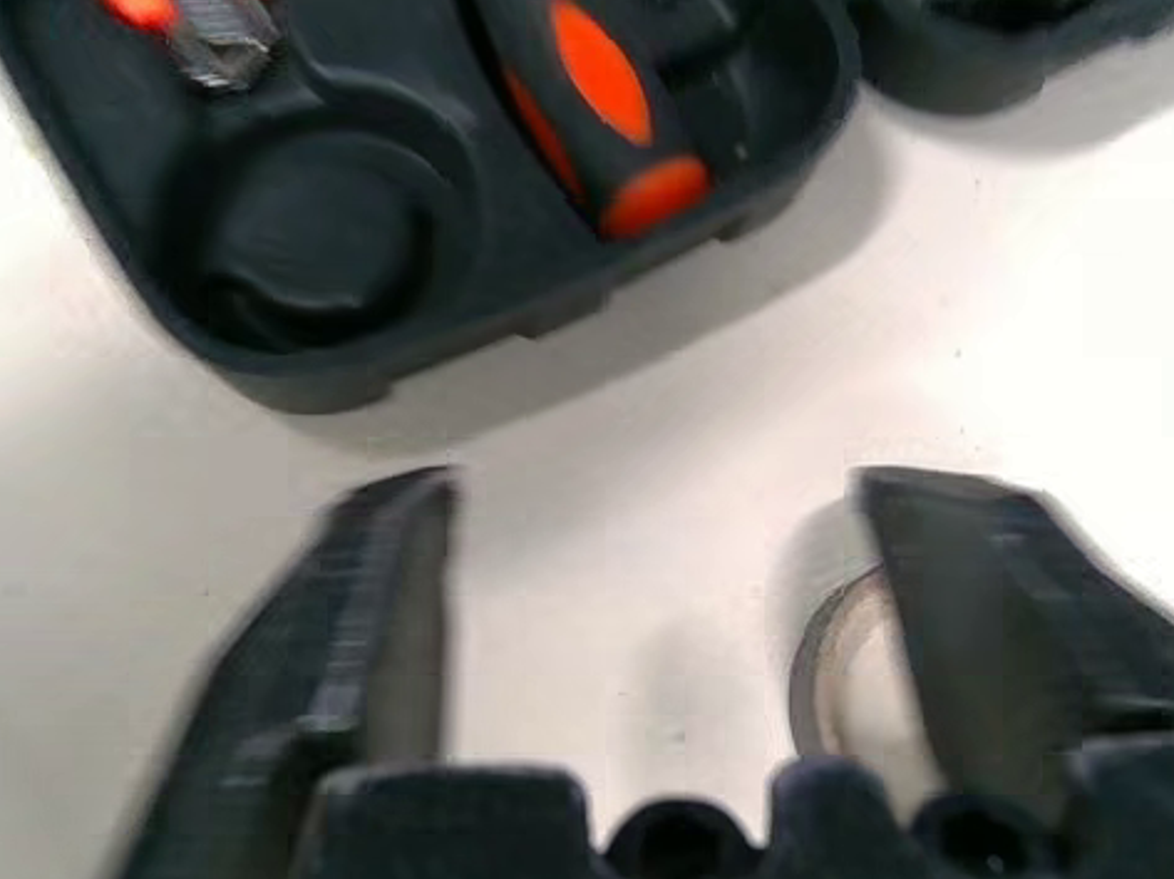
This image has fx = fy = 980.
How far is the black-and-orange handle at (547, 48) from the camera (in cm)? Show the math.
Physical span: about 2.2 cm
Edge pixels: (502, 74), (599, 19)
Span in the image = sqrt((599 - 502)^2 + (74 - 19)^2) = 112 px
Depth = focal length * physical span / span in the image = 980 * 2.2 / 112 = 19.2 cm
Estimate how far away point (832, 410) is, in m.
0.182
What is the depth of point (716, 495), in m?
0.175
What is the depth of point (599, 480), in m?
0.175
